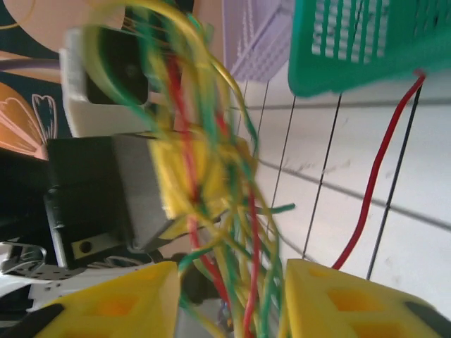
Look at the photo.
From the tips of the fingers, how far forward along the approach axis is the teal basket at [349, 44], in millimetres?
226 millimetres more.

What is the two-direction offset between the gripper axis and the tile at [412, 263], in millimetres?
To line the gripper up with the tile at [412, 263] in its own frame, it should move 161 millimetres to the right and 107 millimetres down.

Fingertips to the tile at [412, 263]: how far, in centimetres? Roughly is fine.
Close to 22 centimetres.

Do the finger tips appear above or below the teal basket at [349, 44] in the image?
In the image, the finger tips are below the teal basket at [349, 44].

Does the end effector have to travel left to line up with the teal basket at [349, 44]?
nope

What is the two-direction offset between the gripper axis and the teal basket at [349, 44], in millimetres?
Move 117 millimetres to the right and 64 millimetres up.

